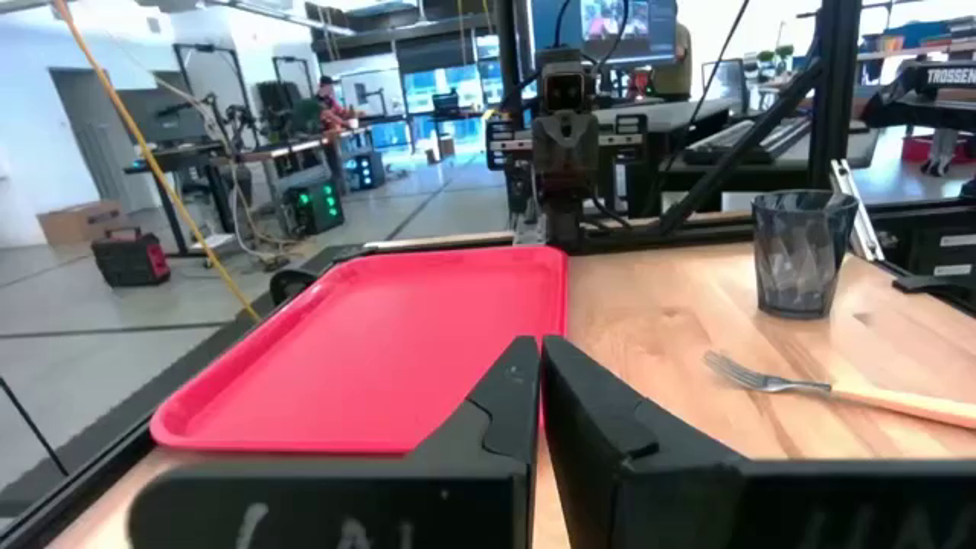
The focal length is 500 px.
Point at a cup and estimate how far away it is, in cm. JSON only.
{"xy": [804, 218], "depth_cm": 45.1}
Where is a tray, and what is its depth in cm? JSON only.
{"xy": [343, 380], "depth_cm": 48.9}
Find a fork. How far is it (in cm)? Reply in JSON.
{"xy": [943, 410], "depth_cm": 33.4}
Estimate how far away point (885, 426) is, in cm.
33.5
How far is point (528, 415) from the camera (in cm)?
7.0
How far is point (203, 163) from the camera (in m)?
3.770
